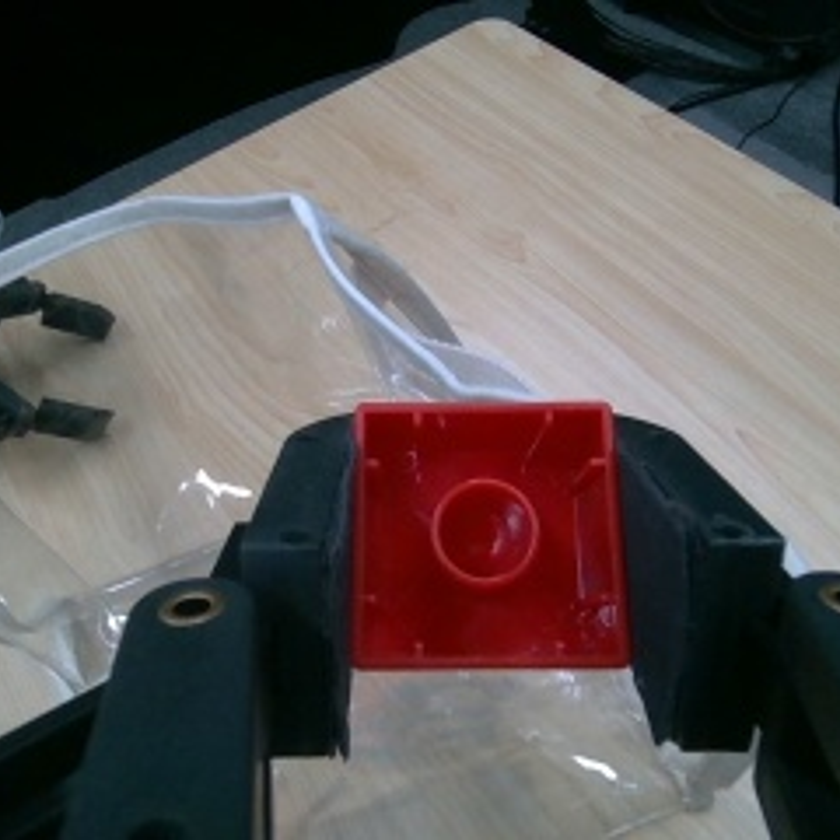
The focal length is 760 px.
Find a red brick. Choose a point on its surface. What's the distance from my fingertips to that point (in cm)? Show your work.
Where the fingertips would meet: pixel (475, 464), depth ≈ 11.2 cm
Red brick: pixel (488, 533), depth ≈ 9.8 cm
Forward = object depth − fingertip depth = 9.8 − 11.2 = -1.4 cm
Right of the fingertips ≈ 0.1 cm
Down from the fingertips ≈ 0.8 cm
Straight-line distance = √(forward² + right² + down²) = √((-1.4)² + 0.1² + 0.8²) = 1.6 cm
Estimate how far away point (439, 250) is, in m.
0.503
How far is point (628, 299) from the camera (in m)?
0.463
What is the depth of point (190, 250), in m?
0.528
